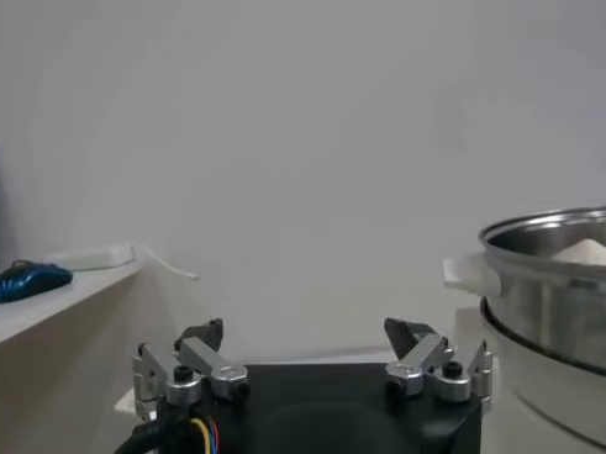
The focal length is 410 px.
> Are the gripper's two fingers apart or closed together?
Apart, wide open
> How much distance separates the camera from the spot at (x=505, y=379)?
The scene depth at the spot at (x=505, y=379) is 36.8 centimetres.
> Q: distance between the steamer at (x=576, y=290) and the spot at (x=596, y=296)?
The distance from the steamer at (x=576, y=290) to the spot at (x=596, y=296) is 1.2 centimetres.
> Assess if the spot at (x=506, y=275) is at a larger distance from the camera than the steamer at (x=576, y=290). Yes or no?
yes
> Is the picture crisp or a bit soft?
The picture is a bit soft, with fine detail looking slightly blurred.
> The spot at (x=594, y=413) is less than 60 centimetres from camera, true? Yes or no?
yes
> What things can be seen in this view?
A two-fingered gripper, a metal and white pot-like appliance, a white shelf with a blue and black object and a white object on it, and a plain wall.
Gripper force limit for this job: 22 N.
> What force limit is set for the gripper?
The gripper force limit is set to 22 N.
